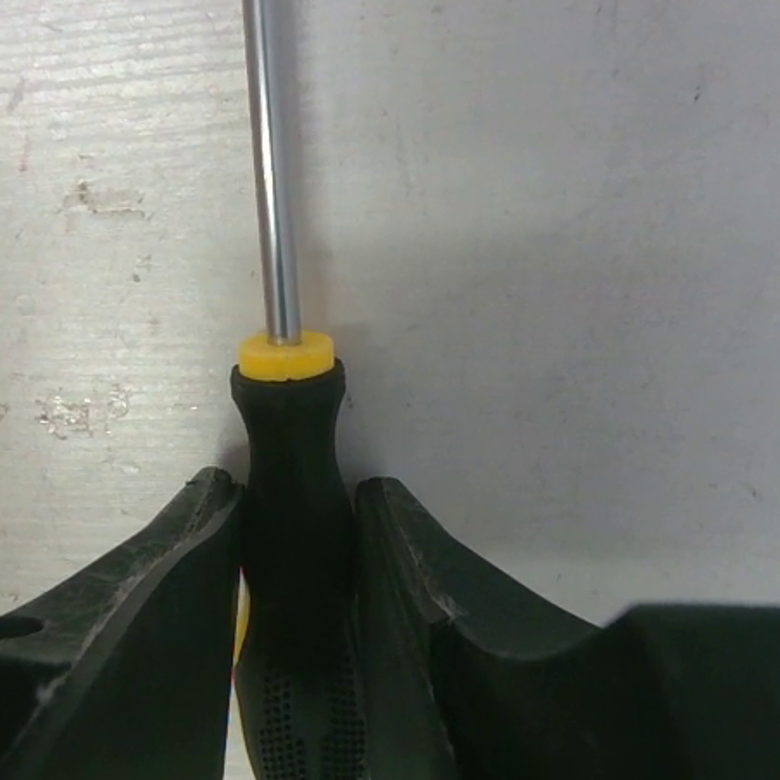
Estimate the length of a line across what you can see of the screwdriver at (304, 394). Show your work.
Physical size ≈ 1.9 cm
Edges: (233, 397), (344, 393)
Size in pixels = √((344 - 233)² + (397 - 393)²) = 111 px
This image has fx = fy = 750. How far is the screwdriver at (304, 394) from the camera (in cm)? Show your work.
Distance = focal length · physical size / size in pixels = 750 · 1.9 / 111 = 12.8 cm
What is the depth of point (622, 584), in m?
0.155
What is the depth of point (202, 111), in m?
0.126
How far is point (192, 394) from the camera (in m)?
0.146
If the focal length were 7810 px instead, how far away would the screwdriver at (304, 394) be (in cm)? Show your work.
Distance = focal length · physical size / size in pixels = 7810 · 1.9 / 111 = 133.7 cm
